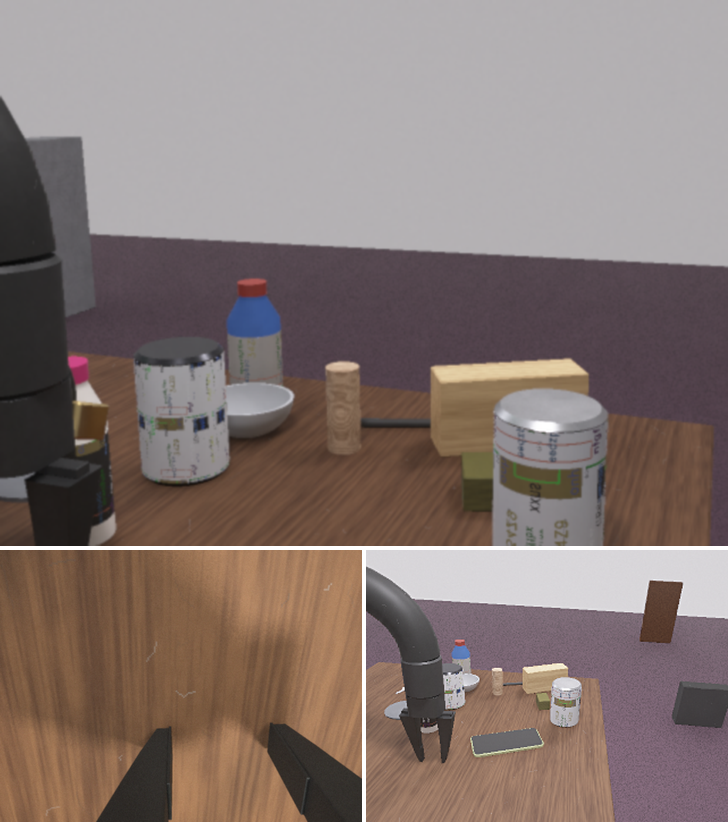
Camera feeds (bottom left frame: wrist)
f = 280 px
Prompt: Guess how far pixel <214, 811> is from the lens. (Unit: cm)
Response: 13

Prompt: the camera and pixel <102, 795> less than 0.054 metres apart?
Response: No.

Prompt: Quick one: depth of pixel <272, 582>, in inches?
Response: 4

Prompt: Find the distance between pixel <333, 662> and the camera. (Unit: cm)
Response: 11

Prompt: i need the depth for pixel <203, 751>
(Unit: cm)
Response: 12

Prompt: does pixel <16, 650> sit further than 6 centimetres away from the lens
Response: Yes.

